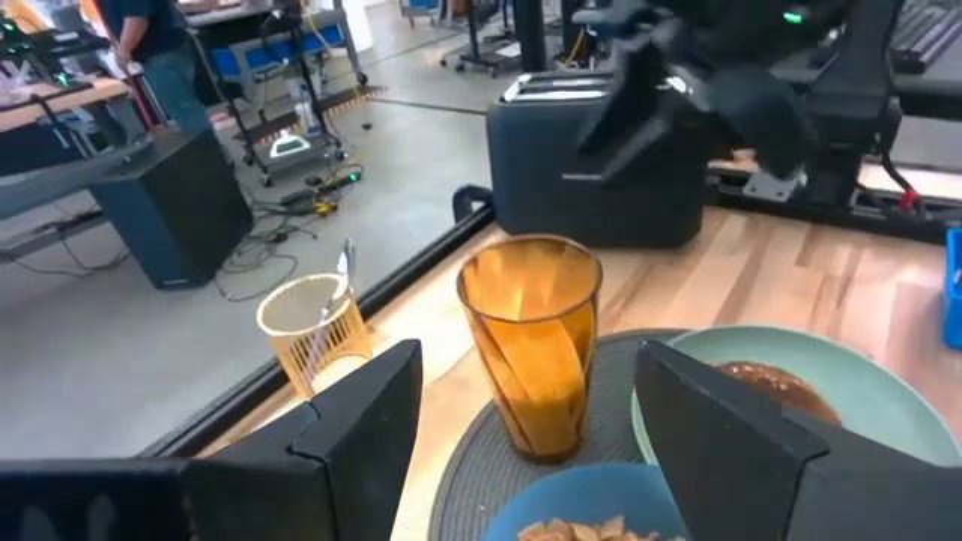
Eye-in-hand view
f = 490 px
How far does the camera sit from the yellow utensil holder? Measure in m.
roughly 0.409 meters
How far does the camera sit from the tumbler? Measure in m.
roughly 0.279 meters
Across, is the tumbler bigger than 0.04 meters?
yes
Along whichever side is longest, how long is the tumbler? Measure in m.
roughly 0.155 meters
